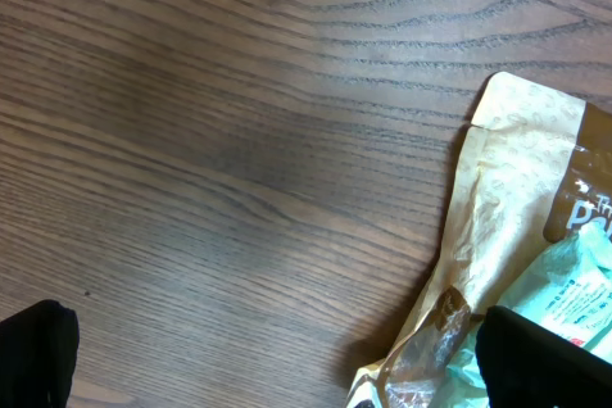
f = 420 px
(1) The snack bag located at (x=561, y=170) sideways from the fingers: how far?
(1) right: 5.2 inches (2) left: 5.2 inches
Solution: (1) right: 5.2 inches
